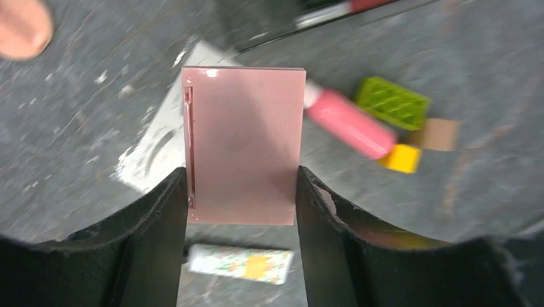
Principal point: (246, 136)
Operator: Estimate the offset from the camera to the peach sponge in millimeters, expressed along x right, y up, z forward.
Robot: (-198, 97, 260)
